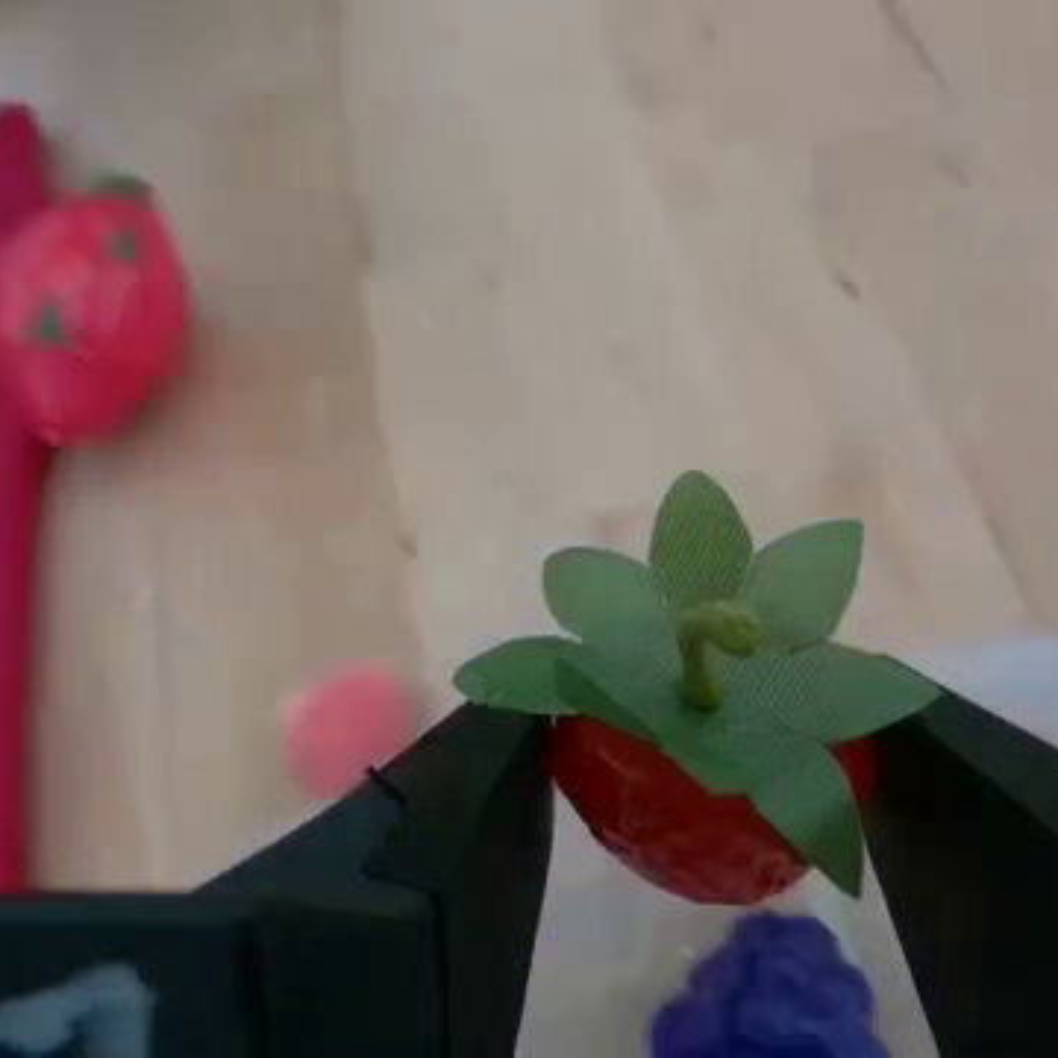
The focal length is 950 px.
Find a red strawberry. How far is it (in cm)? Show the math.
Location: (692, 800)
Edge pixels: (608, 551), (863, 828)
Span in the image = √((863 − 608)² + (828 − 551)²) = 377 px
Physical span ≈ 3.5 cm
Depth = focal length × physical span ÷ span in the image = 950 × 3.5 ÷ 377 = 8.8 cm
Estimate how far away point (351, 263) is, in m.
0.286
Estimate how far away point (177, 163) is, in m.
0.312
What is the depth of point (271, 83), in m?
0.323
